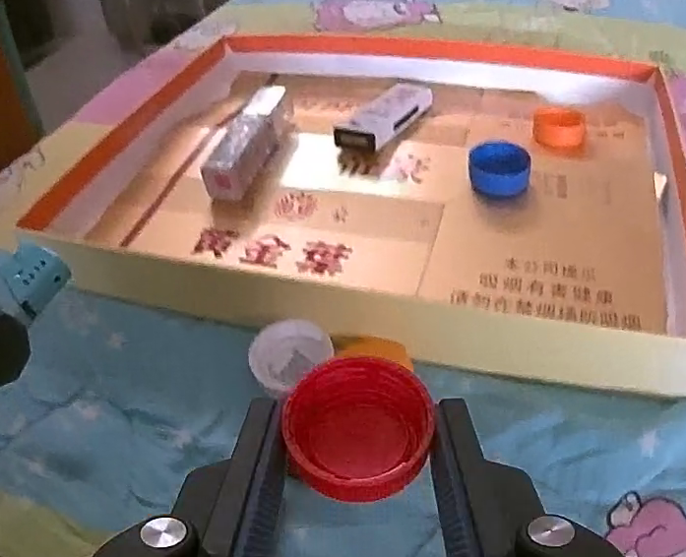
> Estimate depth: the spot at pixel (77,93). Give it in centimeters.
208.9
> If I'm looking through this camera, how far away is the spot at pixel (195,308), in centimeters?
24.6
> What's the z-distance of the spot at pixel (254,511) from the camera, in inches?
3.3
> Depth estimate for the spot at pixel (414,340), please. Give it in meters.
0.214
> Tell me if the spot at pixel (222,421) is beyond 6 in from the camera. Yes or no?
Yes.
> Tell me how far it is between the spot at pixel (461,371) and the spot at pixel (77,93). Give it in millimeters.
2272
